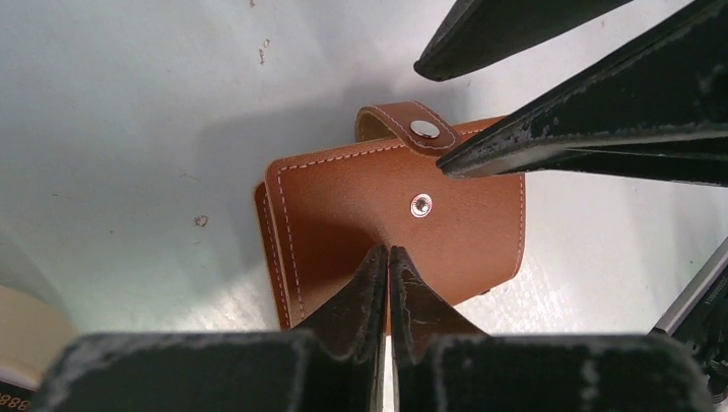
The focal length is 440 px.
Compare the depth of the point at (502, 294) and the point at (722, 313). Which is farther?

I'd go with the point at (722, 313).

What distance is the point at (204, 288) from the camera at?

Around 14.9 cm.

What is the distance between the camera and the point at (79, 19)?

It's 12.0 cm away.

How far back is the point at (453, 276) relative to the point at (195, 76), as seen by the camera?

About 3.2 cm further away.

